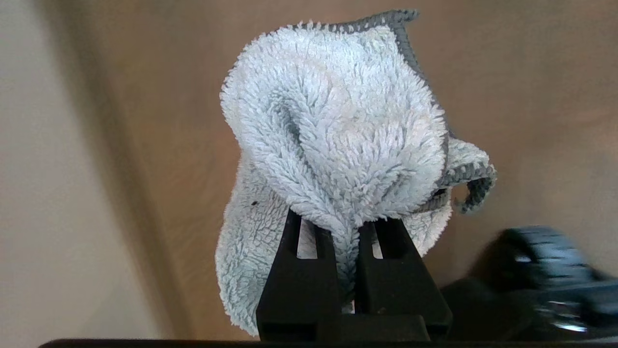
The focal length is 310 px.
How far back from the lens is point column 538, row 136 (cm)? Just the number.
47.6
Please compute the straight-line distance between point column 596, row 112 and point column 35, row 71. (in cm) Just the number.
72.8
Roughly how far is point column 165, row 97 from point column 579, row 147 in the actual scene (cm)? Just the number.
62.0
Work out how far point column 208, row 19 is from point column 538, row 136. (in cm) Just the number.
50.8
